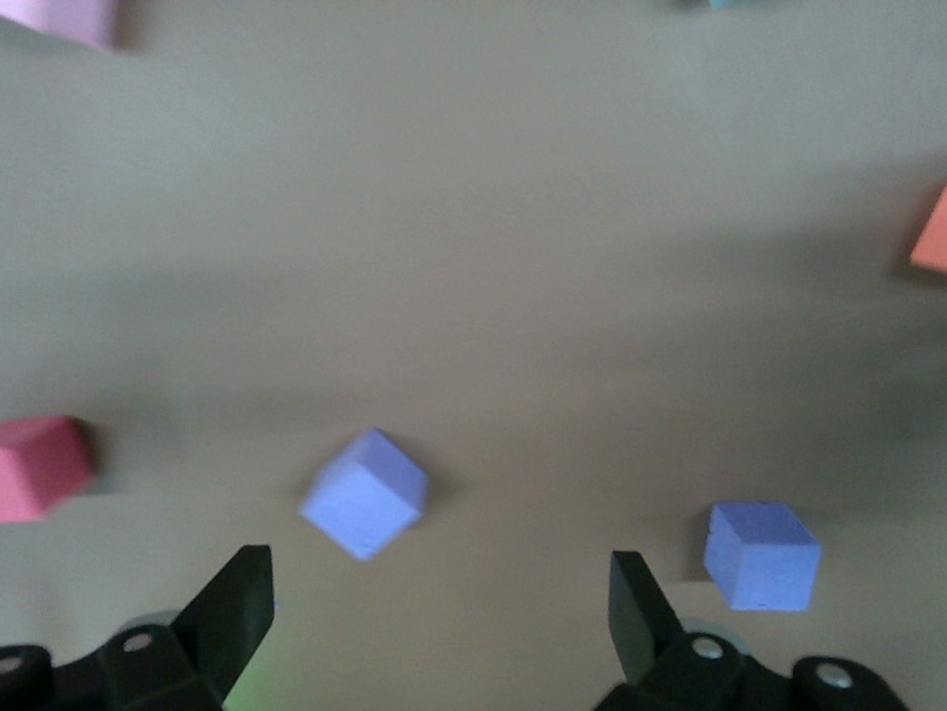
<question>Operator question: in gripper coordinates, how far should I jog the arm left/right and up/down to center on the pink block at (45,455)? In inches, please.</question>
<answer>12.5 to the left, then 1.2 down</answer>
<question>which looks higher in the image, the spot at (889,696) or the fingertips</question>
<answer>The fingertips.</answer>
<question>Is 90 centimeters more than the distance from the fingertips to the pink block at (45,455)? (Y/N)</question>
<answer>Y.</answer>
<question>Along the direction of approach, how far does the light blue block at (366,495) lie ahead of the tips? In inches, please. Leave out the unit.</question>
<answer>9.3</answer>
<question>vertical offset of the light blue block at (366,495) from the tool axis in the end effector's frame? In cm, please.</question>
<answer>5.3 down</answer>
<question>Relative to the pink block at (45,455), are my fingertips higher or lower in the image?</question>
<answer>Lower.</answer>
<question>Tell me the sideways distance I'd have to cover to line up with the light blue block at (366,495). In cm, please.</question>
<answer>6.9 to the left</answer>
